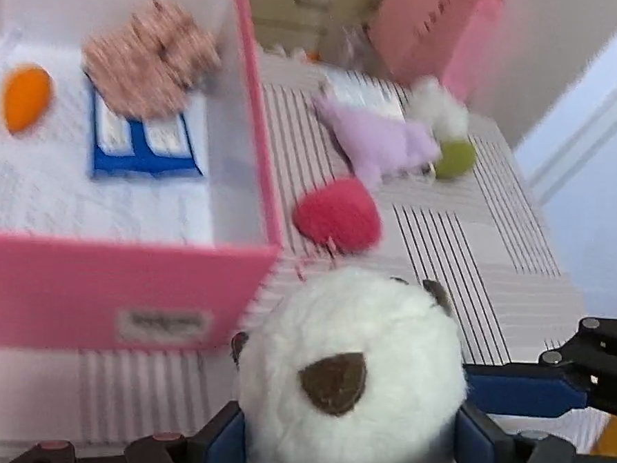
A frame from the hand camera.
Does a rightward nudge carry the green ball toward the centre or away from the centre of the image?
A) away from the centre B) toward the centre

A

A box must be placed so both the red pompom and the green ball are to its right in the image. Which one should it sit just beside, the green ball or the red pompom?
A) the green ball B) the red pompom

B

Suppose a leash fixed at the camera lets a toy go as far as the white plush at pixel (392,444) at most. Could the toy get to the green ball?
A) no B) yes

A

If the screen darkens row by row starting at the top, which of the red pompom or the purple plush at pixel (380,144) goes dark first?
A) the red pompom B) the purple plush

B

